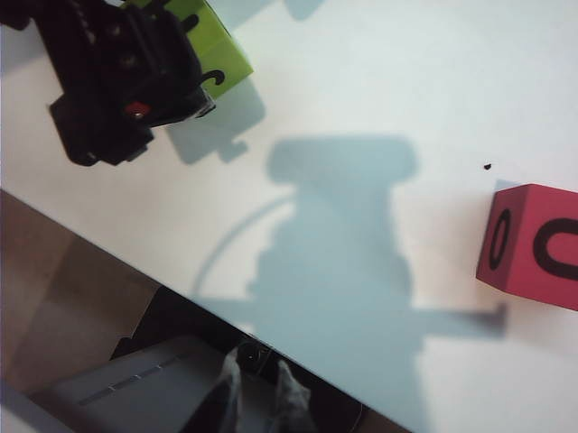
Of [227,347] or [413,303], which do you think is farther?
[227,347]

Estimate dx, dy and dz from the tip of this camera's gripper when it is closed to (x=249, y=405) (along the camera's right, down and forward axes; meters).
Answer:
(-0.063, 0.272, 0.573)

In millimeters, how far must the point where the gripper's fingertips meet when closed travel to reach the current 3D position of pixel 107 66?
101

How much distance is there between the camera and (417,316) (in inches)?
9.29

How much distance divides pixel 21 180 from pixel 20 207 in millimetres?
1046

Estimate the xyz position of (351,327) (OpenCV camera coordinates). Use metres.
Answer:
(0.034, 0.066, 0.242)

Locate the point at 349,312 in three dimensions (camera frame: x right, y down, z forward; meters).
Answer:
(0.033, 0.057, 0.242)

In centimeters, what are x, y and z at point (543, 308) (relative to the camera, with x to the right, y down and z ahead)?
(13.6, 5.1, 22.5)

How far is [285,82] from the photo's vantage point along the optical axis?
25.3 centimetres

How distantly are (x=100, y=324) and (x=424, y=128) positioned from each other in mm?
1104

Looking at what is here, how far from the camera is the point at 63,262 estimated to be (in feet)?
3.693

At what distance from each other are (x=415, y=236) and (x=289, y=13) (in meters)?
0.156

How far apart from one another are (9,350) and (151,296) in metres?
0.469

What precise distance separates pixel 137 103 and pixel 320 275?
0.150 m

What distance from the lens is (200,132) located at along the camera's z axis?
262 mm

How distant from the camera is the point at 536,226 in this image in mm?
181

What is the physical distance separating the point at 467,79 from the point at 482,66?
1.1cm

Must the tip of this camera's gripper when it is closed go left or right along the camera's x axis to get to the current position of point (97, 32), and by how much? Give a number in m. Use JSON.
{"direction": "left", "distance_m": 0.052}

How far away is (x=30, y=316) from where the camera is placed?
1.145 m

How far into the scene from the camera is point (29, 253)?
114.7cm

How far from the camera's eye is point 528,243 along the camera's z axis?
182 millimetres

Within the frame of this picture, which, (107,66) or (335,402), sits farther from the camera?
(335,402)

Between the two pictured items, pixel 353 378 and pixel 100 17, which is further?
pixel 353 378

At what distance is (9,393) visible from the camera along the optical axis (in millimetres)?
302

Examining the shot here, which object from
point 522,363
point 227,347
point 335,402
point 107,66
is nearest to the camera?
point 107,66

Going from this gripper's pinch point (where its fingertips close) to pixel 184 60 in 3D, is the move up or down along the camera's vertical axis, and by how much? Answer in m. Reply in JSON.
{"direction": "up", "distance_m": 0.087}

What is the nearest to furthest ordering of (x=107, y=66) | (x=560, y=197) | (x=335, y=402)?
(x=107, y=66) → (x=560, y=197) → (x=335, y=402)
